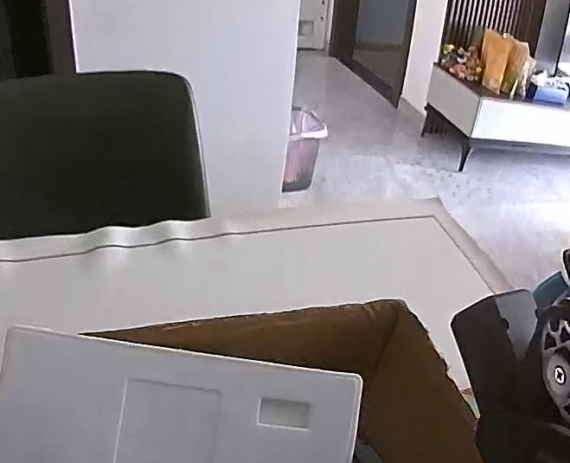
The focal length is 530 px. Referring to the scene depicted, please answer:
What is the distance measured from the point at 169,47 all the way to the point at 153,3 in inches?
5.07

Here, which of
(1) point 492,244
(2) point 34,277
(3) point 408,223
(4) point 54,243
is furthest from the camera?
(1) point 492,244

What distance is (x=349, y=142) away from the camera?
8.229ft

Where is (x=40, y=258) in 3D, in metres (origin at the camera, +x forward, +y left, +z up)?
(0.533, 0.263, -0.026)

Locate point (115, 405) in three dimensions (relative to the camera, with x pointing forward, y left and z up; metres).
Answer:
(0.094, 0.032, -0.033)

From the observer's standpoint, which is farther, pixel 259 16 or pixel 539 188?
pixel 539 188

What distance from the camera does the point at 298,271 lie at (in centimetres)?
57.2

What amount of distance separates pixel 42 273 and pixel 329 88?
9.038ft

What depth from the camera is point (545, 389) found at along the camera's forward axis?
133 millimetres

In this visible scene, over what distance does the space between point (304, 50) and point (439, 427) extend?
141.54 inches

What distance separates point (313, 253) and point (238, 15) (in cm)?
93.8

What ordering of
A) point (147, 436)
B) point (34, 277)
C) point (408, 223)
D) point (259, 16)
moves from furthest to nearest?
point (259, 16), point (408, 223), point (34, 277), point (147, 436)

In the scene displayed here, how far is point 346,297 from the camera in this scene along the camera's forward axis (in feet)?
1.808

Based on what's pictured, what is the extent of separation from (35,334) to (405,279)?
1.743 feet

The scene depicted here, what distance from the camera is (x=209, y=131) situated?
1.489 m

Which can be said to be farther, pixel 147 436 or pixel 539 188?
pixel 539 188

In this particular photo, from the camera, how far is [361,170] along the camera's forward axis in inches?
90.32

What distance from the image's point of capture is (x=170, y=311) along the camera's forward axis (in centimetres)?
49.8

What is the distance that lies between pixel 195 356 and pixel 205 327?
0.191 meters

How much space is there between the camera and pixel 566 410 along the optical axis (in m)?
0.130

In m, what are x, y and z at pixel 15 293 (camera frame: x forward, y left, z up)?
(0.485, 0.271, -0.060)

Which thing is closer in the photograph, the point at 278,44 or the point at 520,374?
the point at 520,374

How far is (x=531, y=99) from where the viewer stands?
7.693 ft
